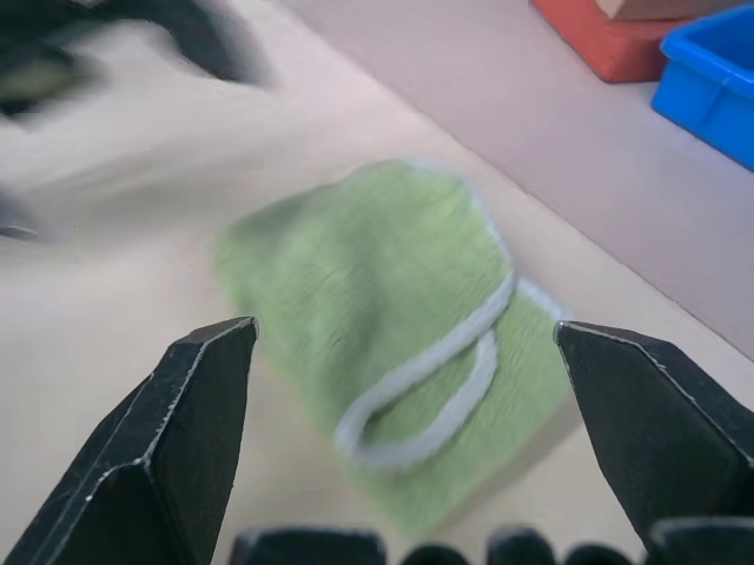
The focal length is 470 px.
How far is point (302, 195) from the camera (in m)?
0.299
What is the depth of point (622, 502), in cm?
7.9
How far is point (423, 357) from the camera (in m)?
0.243
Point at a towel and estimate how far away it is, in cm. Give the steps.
Position in the image: (389, 296)
Edges: (307, 190), (508, 460)
Apparent size = √((508 - 307)² + (460 - 190)²) = 337 px
Real size ≈ 19.5 cm
Distance from the camera = focal length · real size / apparent size = 470 · 19.5 / 337 = 27.2 cm
